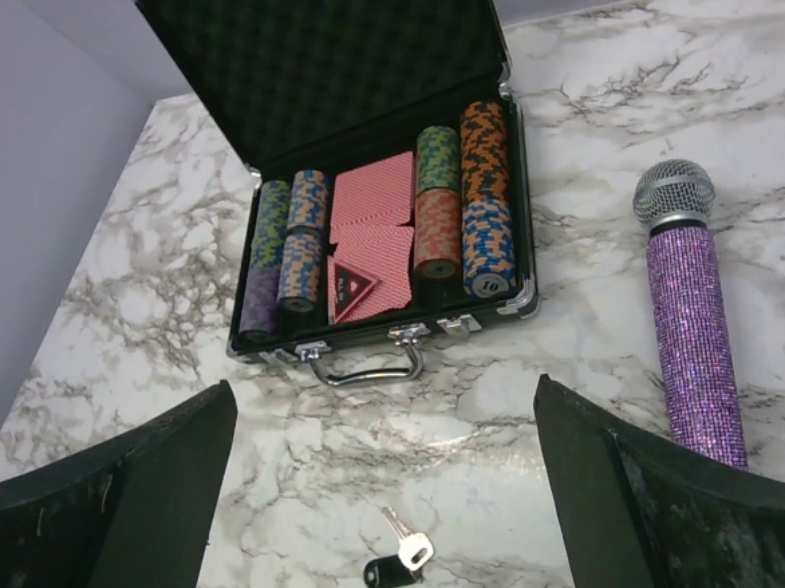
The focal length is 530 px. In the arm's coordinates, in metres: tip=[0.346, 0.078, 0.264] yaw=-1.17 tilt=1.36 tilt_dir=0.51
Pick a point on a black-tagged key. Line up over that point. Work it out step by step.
Black-tagged key: at (382, 572)
Where the gripper would land: (573, 501)
Gap right in the picture ≈ -0.146 m
Gap up in the picture ≈ -0.039 m
Picture right, in the arm's axes = (cos(yaw), sin(yaw)) = (cos(-1.17), sin(-1.17)) = (0.390, -0.921)
Picture up, in the arm's axes = (-sin(yaw), cos(yaw)) = (0.921, 0.390)
Move = gap right × picture right + gap up × picture up = -0.146 × (0.390, -0.921) + (-0.039) × (0.921, 0.390) = (-0.093, 0.119) m
New position = tip + move = (0.346, 0.078) + (-0.093, 0.119) = (0.253, 0.197) m
Length of the move = √((-0.093)² + 0.119²) = 0.151 m
Already lined up (within 0.02 m)? 0.151 ≥ 0.02, so no
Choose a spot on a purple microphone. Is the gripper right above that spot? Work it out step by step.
Purple microphone: at (674, 194)
Where the gripper would land: (573, 501)
Gap right in the picture ≈ 0.104 m
Gap up in the picture ≈ 0.178 m
Picture right, in the arm's axes = (cos(yaw), sin(yaw)) = (cos(-1.17), sin(-1.17)) = (0.390, -0.921)
Picture up, in the arm's axes = (-sin(yaw), cos(yaw)) = (0.921, 0.390)
Move = gap right × picture right + gap up × picture up = 0.104 × (0.390, -0.921) + 0.178 × (0.921, 0.390) = (0.204, -0.026) m
New position = tip + move = (0.346, 0.078) + (0.204, -0.026) = (0.550, 0.052) m
Length of the move = √(0.204² + (-0.026)²) = 0.206 m
Lined up (within 0.02 m)? 0.206 ≥ 0.02, so no
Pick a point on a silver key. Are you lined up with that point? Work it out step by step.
Silver key: at (415, 545)
Where the gripper would land: (573, 501)
Gap right in the picture ≈ -0.118 m
Gap up in the picture ≈ -0.022 m
Picture right, in the arm's axes = (cos(yaw), sin(yaw)) = (cos(-1.17), sin(-1.17)) = (0.390, -0.921)
Picture up, in the arm's axes = (-sin(yaw), cos(yaw)) = (0.921, 0.390)
Move = gap right × picture right + gap up × picture up = -0.118 × (0.390, -0.921) + (-0.022) × (0.921, 0.390) = (-0.066, 0.100) m
New position = tip + move = (0.346, 0.078) + (-0.066, 0.100) = (0.280, 0.178) m
Length of the move = √((-0.066)² + 0.100²) = 0.120 m
Lined up (within 0.02 m)? 0.120 ≥ 0.02, so no
